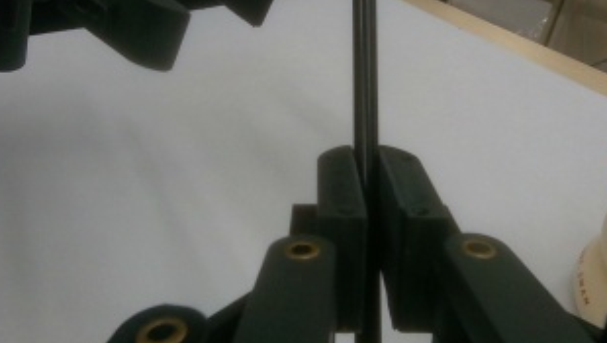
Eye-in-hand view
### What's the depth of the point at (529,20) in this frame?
188.4 centimeters

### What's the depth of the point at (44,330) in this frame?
21.1 centimeters

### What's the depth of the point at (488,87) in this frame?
38.7 centimeters

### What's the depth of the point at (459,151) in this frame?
31.3 centimeters

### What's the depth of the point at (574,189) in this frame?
28.3 centimeters

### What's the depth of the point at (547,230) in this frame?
25.5 centimeters

